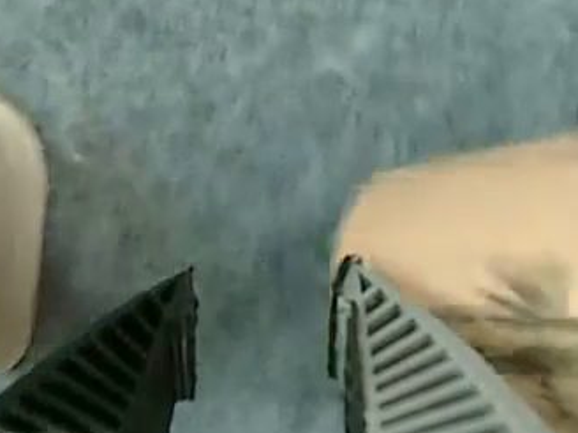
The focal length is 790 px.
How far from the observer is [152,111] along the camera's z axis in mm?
174

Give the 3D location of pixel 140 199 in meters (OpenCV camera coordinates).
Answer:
(-0.034, -0.004, 0.181)

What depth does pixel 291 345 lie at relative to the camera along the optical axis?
0.19 meters

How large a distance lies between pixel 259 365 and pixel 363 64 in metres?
0.07

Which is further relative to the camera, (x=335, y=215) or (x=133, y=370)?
(x=335, y=215)

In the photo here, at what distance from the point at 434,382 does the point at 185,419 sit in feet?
0.35

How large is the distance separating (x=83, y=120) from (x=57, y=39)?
0.062 feet

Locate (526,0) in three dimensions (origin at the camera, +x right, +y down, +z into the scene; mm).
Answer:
(45, -41, 155)

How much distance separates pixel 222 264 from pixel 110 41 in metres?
0.06

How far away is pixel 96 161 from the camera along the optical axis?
0.591 feet

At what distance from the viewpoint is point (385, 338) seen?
4.52 inches

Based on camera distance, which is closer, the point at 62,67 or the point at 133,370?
the point at 133,370

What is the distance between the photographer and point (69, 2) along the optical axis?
169 mm

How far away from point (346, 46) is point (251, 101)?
0.077 ft

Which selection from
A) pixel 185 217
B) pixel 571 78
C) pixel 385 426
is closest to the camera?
pixel 385 426

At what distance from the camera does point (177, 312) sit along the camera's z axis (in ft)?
0.42

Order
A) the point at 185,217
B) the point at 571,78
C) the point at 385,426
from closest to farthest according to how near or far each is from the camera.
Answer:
the point at 385,426 → the point at 571,78 → the point at 185,217

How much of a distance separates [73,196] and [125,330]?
0.07 meters

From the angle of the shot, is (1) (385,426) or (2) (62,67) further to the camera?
(2) (62,67)

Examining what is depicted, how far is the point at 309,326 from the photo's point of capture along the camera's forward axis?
18.5cm

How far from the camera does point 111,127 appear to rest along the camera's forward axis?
177 mm

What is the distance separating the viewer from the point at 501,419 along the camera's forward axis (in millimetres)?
96

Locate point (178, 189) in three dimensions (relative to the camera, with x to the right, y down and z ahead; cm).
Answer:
(-2.5, -0.6, 17.9)
